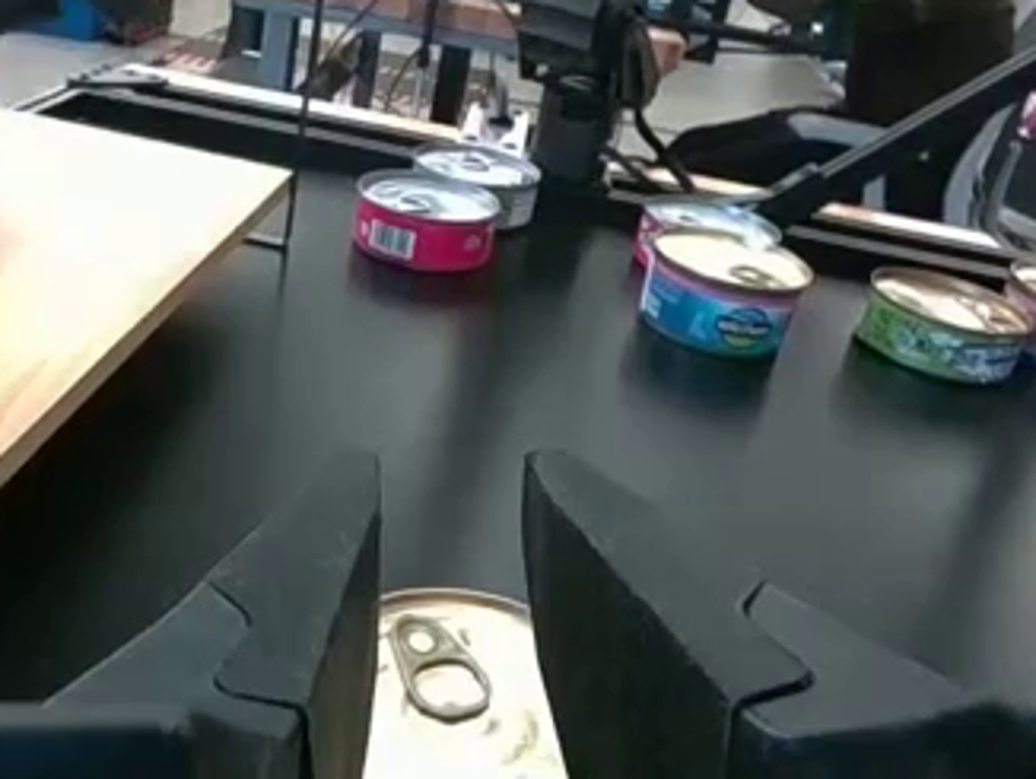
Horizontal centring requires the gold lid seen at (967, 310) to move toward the left.
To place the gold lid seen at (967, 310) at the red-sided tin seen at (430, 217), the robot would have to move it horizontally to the left in the image.
